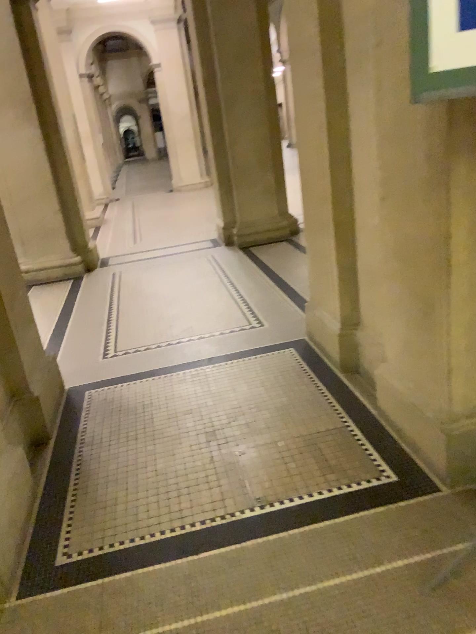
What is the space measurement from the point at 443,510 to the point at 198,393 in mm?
1521

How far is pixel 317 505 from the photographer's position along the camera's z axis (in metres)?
2.04

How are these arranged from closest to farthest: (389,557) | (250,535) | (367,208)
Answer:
(389,557)
(250,535)
(367,208)

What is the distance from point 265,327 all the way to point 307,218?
111 centimetres

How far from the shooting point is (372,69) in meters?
2.14

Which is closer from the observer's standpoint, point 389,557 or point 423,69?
point 423,69

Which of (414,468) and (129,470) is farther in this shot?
(129,470)

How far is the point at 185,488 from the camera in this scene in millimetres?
2246

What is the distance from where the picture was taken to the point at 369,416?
101 inches

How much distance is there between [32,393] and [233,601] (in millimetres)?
1609

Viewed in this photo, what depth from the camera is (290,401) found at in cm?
284

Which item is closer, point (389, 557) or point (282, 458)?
point (389, 557)

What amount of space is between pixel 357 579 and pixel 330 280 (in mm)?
1780

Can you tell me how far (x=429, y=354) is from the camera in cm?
201

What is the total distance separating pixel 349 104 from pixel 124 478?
2.04 metres

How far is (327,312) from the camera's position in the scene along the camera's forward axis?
3213 mm

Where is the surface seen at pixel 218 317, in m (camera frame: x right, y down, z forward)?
(-0.15, 0.06, 4.24)

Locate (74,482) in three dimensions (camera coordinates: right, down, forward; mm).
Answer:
(-739, 787, 2389)

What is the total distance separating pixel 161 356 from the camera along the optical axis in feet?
12.0

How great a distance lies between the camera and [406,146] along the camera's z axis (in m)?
1.89

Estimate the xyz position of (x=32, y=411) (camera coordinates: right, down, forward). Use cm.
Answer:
(-107, 53, 274)

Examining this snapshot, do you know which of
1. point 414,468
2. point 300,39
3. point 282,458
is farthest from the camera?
point 300,39

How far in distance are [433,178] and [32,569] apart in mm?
1986
